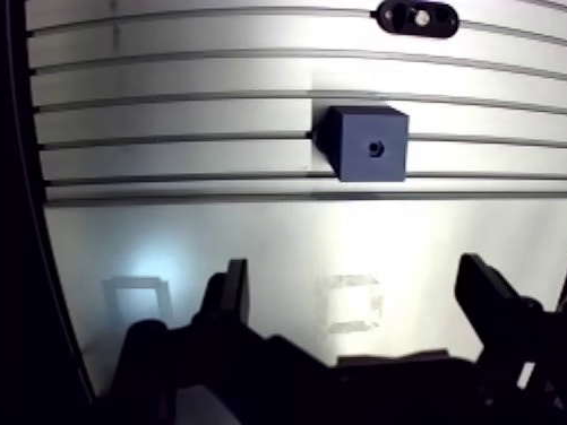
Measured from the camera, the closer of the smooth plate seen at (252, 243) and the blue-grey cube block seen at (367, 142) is the blue-grey cube block.
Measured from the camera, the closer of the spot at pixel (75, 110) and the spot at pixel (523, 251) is the spot at pixel (75, 110).
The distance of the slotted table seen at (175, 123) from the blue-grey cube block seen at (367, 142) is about 22 centimeters.
